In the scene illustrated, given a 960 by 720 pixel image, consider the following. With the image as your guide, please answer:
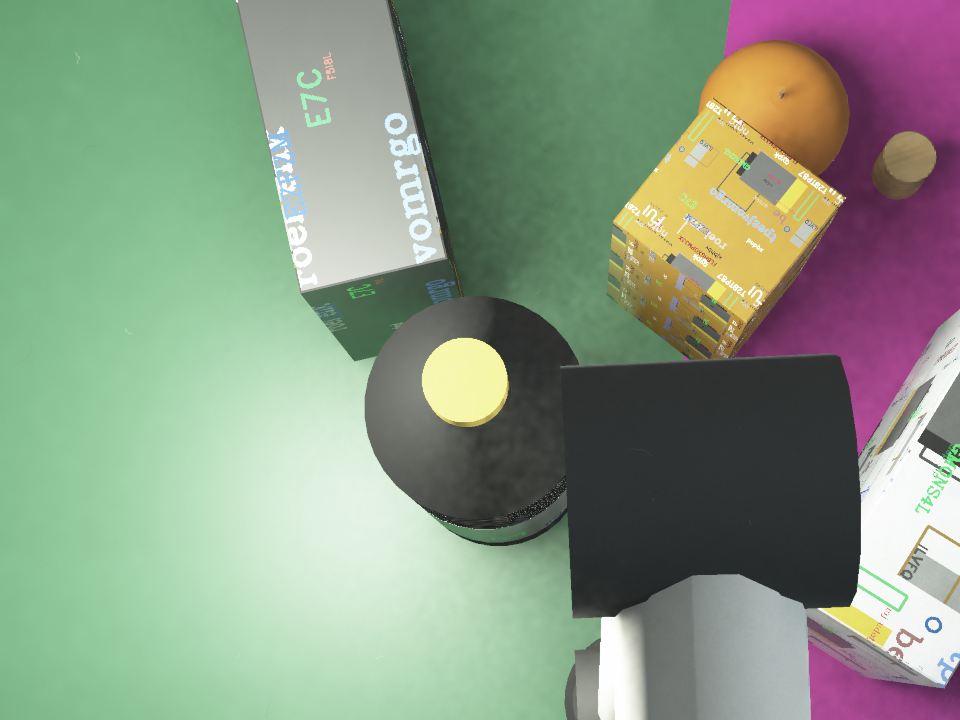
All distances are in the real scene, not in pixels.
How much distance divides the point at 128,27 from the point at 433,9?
16.3cm

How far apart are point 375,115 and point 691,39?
0.265 metres

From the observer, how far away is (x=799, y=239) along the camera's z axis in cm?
81.2

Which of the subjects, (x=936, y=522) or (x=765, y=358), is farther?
(x=936, y=522)

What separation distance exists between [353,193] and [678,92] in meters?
0.268

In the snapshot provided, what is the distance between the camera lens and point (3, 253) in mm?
1016

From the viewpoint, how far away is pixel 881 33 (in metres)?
1.009

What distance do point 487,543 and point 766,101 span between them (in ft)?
0.840

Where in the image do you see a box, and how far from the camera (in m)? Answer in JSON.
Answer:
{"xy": [716, 235], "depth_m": 0.814}

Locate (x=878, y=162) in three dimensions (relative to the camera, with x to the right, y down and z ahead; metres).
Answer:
(0.201, -0.100, 0.976)

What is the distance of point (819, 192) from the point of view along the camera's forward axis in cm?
81.4

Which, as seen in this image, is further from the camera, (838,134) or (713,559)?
(838,134)

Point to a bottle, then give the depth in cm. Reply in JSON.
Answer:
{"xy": [474, 417], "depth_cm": 67.9}

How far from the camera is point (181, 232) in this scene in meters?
1.013

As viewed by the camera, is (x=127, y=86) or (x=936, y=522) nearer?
(x=936, y=522)

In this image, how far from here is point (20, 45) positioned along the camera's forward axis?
3.386 ft

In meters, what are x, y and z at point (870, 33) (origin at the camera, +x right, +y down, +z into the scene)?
(0.204, -0.171, 1.010)

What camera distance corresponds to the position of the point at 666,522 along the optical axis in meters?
0.378

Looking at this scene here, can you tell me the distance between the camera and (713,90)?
95.4 centimetres
